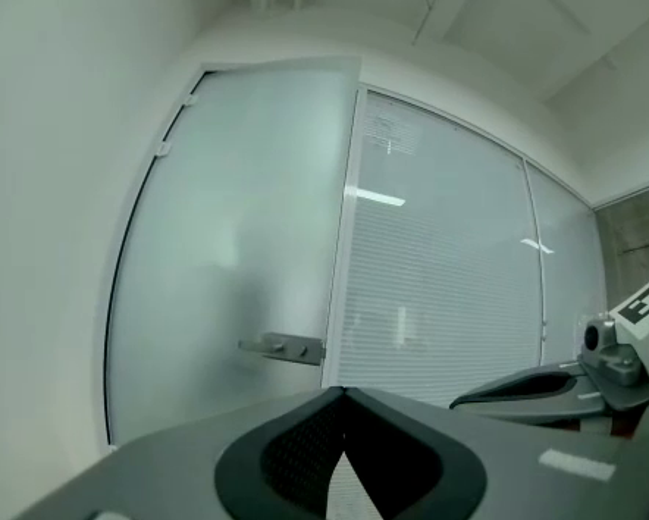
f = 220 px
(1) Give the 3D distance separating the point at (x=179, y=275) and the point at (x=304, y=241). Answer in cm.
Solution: 47.7
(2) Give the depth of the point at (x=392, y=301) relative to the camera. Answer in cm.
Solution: 81.0
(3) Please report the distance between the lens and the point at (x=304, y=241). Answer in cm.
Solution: 82.6
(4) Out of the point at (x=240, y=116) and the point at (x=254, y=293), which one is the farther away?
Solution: point at (x=240, y=116)
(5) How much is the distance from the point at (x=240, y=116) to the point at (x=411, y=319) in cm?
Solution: 117.1
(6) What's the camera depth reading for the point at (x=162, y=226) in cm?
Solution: 77.5
